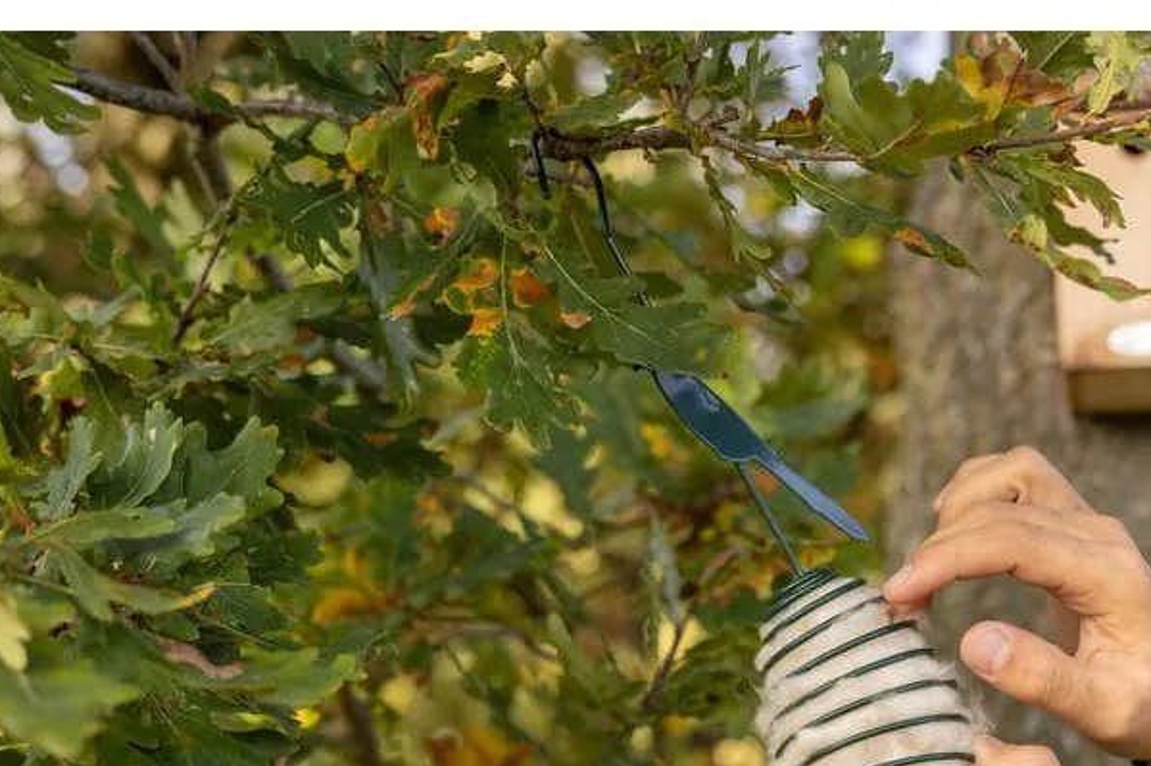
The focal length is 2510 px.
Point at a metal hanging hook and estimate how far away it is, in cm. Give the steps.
Position in the image: (711, 406)
Opposite edges: (531, 137), (800, 571)
Apparent size = √((800 - 531)² + (571 - 137)²) = 511 px
Real size ≈ 22.5 cm
Distance = focal length × real size / apparent size = 2510 × 22.5 / 511 = 110.5 cm
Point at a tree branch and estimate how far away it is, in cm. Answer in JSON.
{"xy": [633, 137], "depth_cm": 108.1}
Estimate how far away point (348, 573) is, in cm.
140.1
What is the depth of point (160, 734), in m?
0.98
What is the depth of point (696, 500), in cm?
150.2
